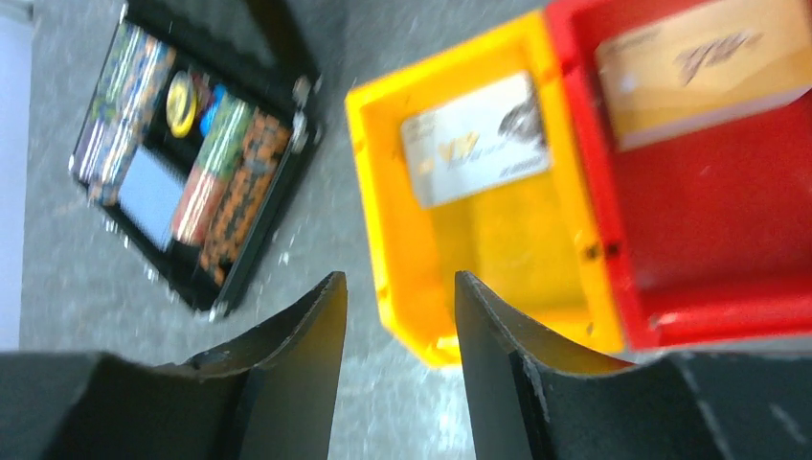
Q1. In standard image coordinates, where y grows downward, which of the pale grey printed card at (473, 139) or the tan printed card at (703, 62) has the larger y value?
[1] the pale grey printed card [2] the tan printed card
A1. 1

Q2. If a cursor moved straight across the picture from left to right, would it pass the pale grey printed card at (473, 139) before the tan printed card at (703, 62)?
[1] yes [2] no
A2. 1

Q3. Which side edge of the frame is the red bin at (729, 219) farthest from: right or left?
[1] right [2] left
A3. 2

